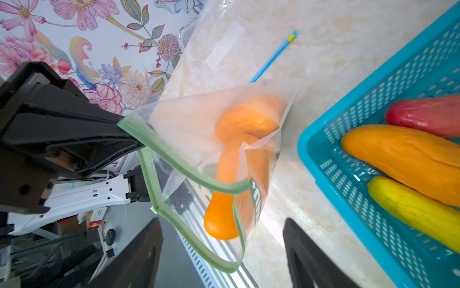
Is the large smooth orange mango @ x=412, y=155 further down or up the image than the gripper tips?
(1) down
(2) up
(2)
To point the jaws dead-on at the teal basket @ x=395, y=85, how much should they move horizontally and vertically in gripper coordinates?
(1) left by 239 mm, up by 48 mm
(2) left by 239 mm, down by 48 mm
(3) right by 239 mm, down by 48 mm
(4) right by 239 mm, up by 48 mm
(4)
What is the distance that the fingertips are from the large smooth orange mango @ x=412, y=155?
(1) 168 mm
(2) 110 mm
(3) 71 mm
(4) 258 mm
(4)
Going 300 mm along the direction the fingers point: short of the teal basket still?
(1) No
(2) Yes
(1)
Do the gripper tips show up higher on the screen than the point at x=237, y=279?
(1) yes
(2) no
(1)
